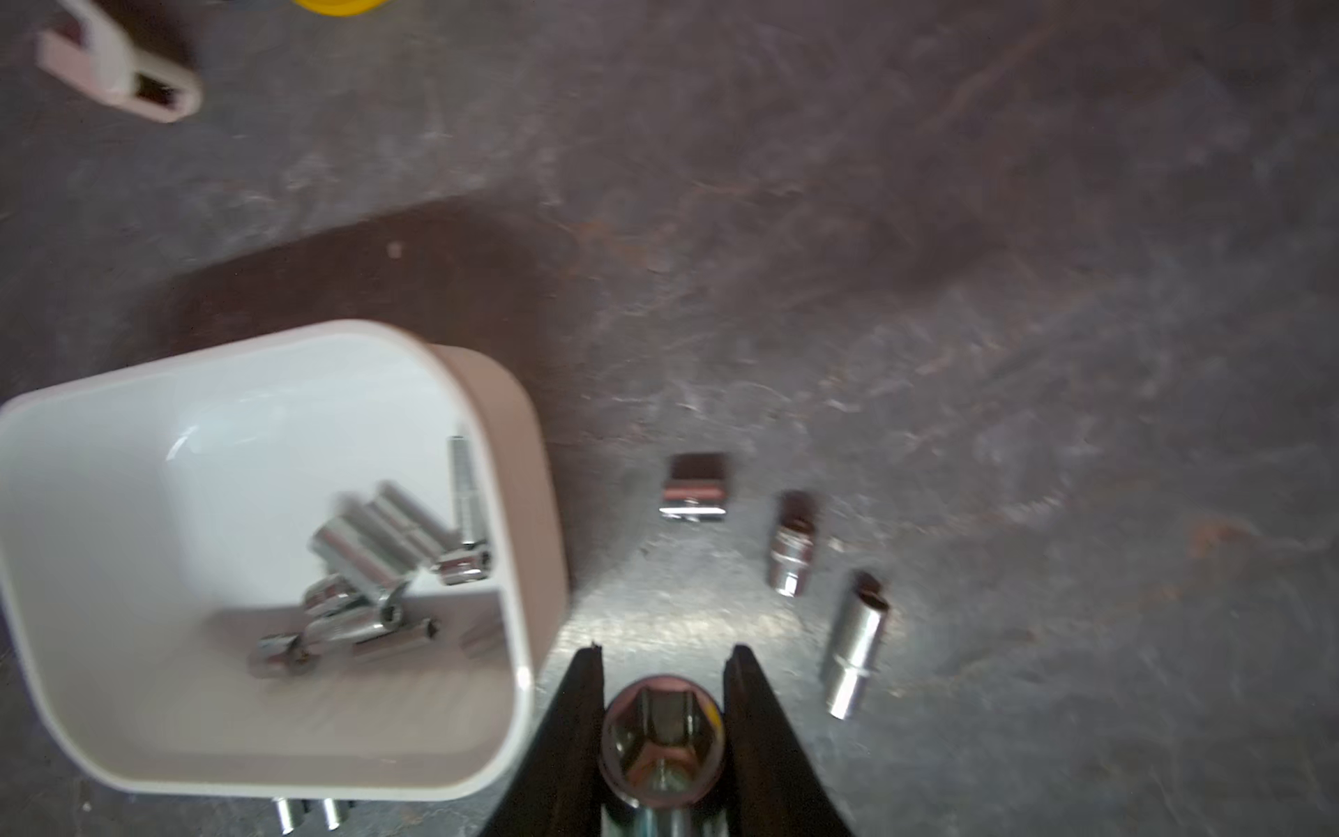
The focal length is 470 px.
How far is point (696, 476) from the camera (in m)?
0.205
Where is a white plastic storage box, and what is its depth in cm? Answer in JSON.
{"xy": [178, 469], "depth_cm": 25.2}
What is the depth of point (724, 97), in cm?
18.5
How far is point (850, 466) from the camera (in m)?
0.193
